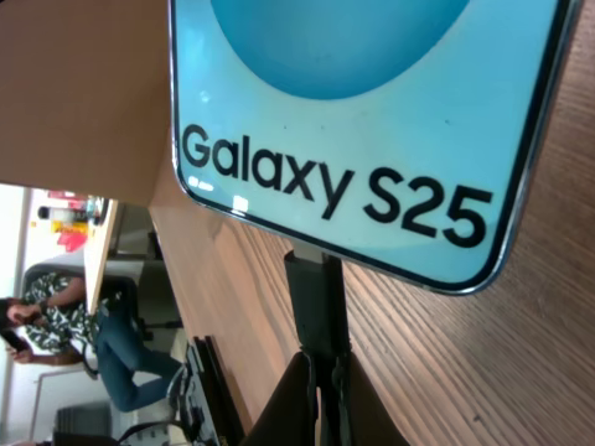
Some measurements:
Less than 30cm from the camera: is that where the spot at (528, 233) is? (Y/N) Y.
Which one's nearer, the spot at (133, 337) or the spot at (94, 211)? The spot at (94, 211).
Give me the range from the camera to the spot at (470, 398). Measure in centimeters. 18cm.
